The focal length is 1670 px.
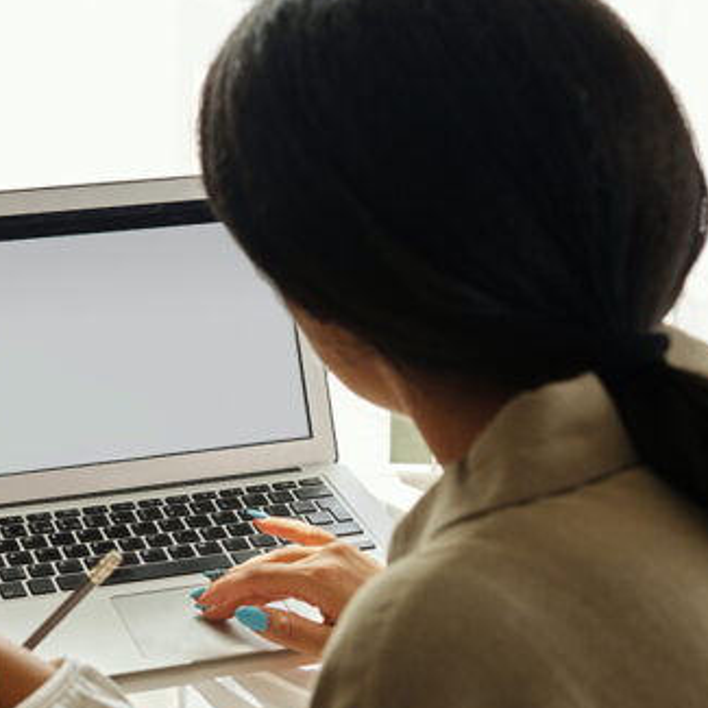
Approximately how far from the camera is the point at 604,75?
723mm

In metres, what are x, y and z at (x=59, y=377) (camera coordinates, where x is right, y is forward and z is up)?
(-0.24, 1.38, -0.02)

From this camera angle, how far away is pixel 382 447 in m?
1.63

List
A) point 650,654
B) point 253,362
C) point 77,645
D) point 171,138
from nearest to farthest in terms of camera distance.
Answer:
point 650,654 → point 77,645 → point 253,362 → point 171,138

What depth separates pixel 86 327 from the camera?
1.39 meters

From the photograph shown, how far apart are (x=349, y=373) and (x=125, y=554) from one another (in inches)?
19.8

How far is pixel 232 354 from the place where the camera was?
4.69 ft

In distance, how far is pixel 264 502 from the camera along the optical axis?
1.38 metres

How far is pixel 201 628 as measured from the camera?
118 centimetres

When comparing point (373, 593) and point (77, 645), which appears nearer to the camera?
point (373, 593)

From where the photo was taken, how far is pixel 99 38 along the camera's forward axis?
2430 mm

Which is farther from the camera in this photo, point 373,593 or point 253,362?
point 253,362

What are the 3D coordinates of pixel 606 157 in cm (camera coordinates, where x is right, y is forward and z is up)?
(11, 71, 8)

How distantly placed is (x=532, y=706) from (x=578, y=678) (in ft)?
0.07

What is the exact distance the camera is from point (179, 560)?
1.27 metres

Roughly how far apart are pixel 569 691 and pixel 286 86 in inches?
11.2

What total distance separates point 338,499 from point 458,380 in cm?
64

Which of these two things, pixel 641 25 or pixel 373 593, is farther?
pixel 641 25

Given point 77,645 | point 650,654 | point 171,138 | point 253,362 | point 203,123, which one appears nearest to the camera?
point 650,654

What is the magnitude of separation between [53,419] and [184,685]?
1.02ft

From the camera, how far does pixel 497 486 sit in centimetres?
69

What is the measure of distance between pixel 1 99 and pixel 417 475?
46.1 inches

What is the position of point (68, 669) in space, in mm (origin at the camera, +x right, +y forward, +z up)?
(-150, 869, -166)
